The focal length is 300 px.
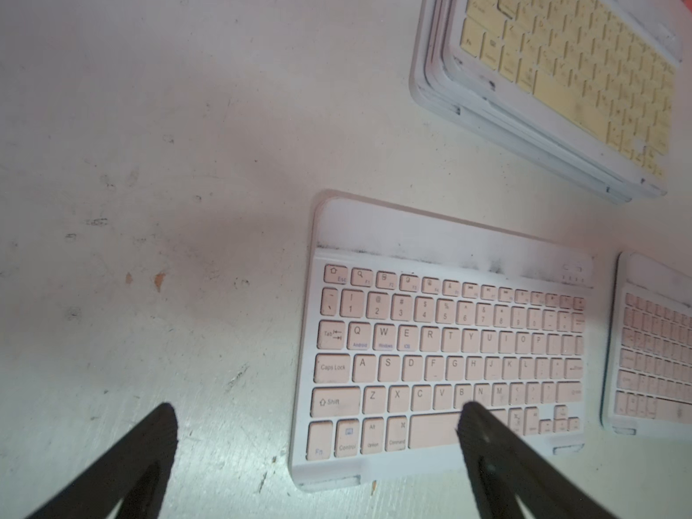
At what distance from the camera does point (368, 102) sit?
181mm

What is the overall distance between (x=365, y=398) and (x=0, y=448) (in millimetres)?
165

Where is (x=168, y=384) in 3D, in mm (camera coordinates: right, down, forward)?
(-84, 55, 132)

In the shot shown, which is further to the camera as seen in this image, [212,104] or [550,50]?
[550,50]

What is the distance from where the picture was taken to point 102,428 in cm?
12.0

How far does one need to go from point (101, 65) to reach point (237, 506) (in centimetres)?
20.7

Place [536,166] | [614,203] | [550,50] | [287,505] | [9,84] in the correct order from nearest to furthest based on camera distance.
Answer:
[9,84] → [287,505] → [550,50] → [536,166] → [614,203]

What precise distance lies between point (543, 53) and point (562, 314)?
0.594ft

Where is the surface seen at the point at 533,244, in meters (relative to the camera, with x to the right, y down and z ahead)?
(0.143, -0.011, 0.243)

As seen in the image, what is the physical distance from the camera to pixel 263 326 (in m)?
0.152

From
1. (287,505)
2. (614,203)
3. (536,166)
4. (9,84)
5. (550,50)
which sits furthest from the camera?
(614,203)

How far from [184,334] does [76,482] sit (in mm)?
80

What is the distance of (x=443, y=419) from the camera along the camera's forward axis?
203mm

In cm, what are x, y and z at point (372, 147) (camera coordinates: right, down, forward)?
(1.5, -6.4, 18.1)

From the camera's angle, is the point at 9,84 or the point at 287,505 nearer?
the point at 9,84

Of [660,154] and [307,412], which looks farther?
[660,154]

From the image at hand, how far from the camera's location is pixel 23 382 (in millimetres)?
108

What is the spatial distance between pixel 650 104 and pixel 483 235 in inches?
7.26

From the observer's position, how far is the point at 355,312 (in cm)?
17.5

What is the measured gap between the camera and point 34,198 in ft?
0.360

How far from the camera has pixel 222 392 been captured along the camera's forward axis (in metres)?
0.143

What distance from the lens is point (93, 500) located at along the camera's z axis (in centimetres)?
5.7

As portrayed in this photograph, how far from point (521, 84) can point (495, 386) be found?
0.192 meters
